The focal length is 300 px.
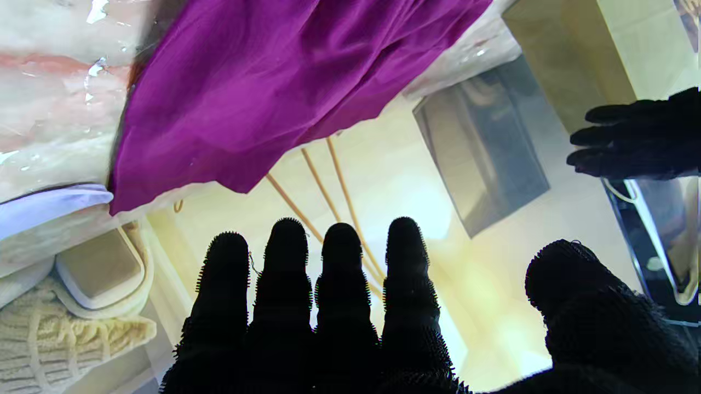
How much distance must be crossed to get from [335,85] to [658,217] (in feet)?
4.980

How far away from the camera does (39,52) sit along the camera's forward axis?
137 mm

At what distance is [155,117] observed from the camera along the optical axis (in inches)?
8.58

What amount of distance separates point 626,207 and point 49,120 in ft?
4.886

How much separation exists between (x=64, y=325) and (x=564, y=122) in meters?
0.787

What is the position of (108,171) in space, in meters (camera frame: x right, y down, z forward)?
(-0.222, -0.028, 0.279)

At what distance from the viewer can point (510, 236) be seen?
0.840m

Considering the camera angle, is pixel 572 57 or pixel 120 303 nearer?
pixel 572 57

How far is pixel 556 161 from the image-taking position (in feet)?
3.088

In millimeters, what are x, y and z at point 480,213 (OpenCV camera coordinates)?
(363, 33, 812)

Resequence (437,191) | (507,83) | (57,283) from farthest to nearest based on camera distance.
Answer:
(507,83), (437,191), (57,283)

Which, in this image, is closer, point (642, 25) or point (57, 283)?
point (642, 25)

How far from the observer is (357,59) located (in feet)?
0.802

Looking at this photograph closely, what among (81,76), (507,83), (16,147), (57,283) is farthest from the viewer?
(507,83)

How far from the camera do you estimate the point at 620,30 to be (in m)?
0.324

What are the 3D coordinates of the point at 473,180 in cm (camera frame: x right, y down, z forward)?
(34.6, -5.4, 81.3)

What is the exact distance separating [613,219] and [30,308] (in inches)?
59.08

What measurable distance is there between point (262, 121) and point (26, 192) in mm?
205

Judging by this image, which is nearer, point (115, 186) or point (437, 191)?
point (115, 186)

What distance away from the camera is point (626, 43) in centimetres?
32.8

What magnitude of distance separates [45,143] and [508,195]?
3.065 ft

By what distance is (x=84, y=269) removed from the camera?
18.37 inches

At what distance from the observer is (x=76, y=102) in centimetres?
17.9
